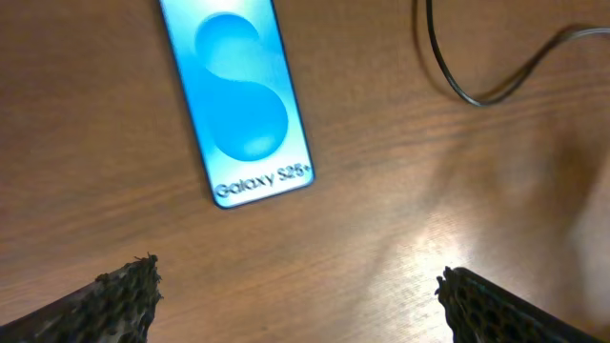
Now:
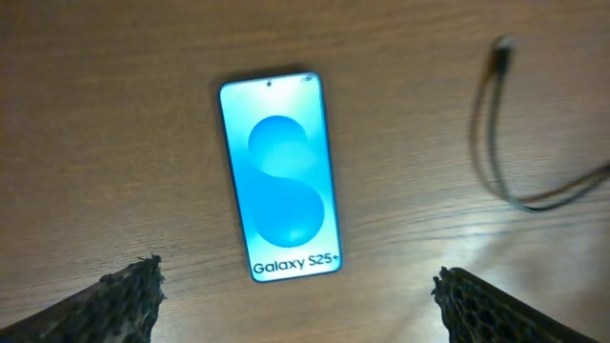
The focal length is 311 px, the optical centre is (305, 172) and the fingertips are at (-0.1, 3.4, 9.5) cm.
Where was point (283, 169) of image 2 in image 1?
[237, 72]
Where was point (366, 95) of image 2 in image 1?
out of view
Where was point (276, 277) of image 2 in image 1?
[244, 200]
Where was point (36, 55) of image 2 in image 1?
out of view
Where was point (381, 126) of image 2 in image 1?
[329, 28]
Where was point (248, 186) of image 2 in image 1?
[201, 92]
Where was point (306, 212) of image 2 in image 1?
[268, 119]
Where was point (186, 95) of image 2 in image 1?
out of view
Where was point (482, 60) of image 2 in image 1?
out of view
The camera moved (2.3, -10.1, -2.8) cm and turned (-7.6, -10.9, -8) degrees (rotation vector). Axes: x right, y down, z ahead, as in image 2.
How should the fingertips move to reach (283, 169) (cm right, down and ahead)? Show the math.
Match in image 1: (237, 72)
Lens distortion: small
Corrected for the turn = (237, 72) rotated by (7.6, 10.9, 8) degrees = (313, 22)
Shift in y = 22 − 169 = -147 px
Pixels from centre = 22 − 172 = -150 px
Depth = (focal length × move down − pixels from centre × move ahead) / shift = (311 × (-10.1) − (-150) × (-2.8)) / (-147) = (-3141.1 − 420) / (-147) = -3561.1 / (-147) = 24.2 cm
Right of the camera = (x − centre x) × depth / focal length = (283 − 305) × 24.2 / 311 = -1.7 cm
Down from the camera = (y − centre y) × depth / focal length = (169 − 172) × 24.2 / 311 = -0.2 cm
Offset = (right, down, depth) − fingertips = (-1.7, -0.2, 24.2) − (-0.1, 3.4, 9.5) = (-1.6, -3.6, 14.7) cm
Would closing now pinch that exact spot? no
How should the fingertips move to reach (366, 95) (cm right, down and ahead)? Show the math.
Match in image 1: out of view, so can't triangulate
Depth ≈ 24.5 cm
Right of the camera = (x − centre x) × depth / focal length = (366 − 305) × 24.5 / 311 = 4.8 cm
Down from the camera = (y − centre y) × depth / focal length = (95 − 172) × 24.5 / 311 = -6.1 cm
Offset = (right, down, depth) − fingertips = (4.8, -6.1, 24.5) − (-0.1, 3.4, 9.5) = (4.9, -9.5, 15.0) cm
Would closing now pinch that exact spot? no
